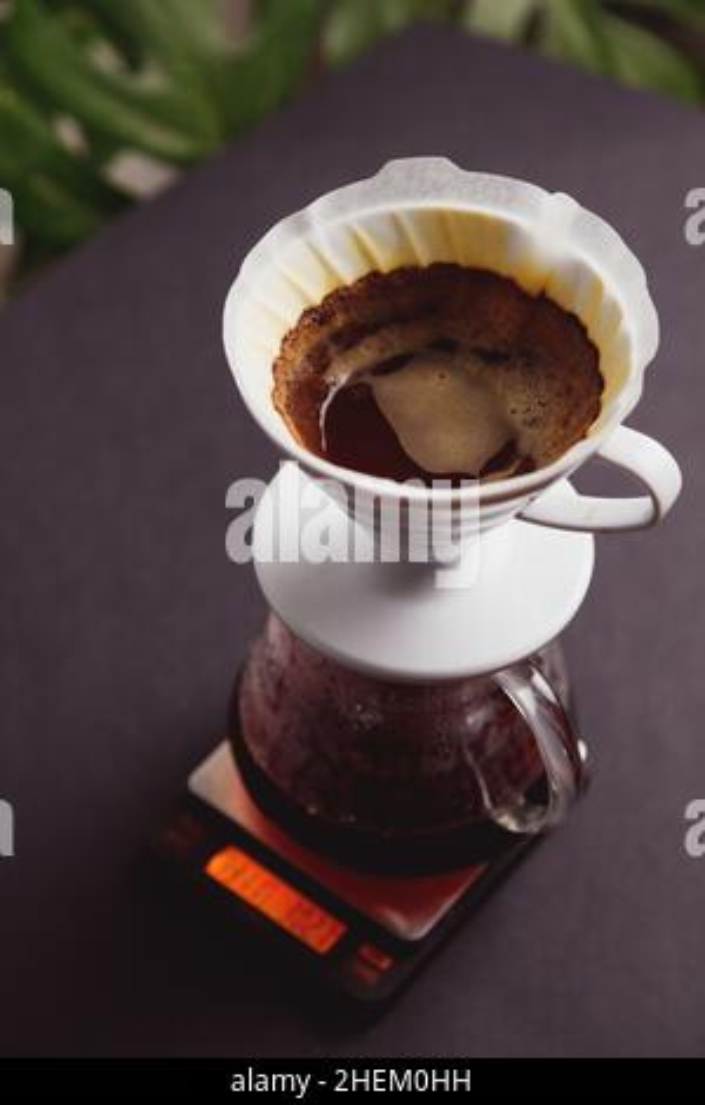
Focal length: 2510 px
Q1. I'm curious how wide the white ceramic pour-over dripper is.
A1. 10.2 cm

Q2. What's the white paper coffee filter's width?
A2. 10.9 cm

